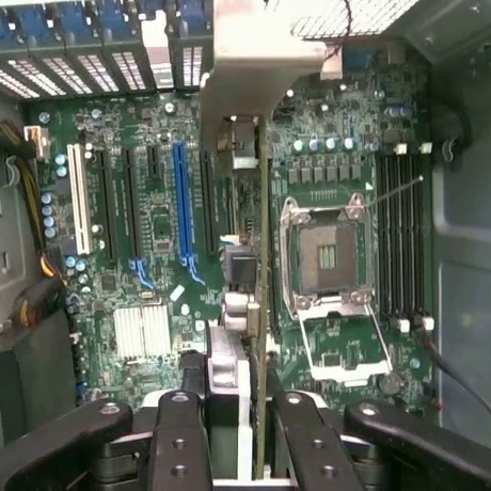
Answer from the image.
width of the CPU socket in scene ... 7.7 centimeters
